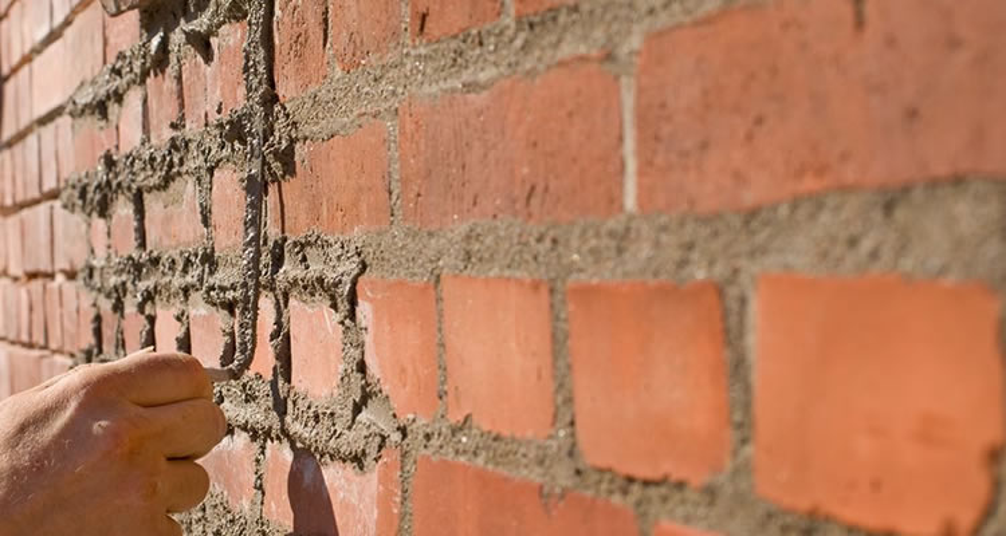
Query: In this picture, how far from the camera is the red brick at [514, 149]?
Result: 75.6cm
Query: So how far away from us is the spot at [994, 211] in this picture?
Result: 58.7cm
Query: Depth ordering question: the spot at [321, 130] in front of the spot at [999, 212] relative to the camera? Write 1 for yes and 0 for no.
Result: 0
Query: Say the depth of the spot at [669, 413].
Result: 68.5cm
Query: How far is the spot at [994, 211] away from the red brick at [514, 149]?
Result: 24.7cm
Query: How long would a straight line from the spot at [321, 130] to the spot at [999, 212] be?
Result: 44.8cm
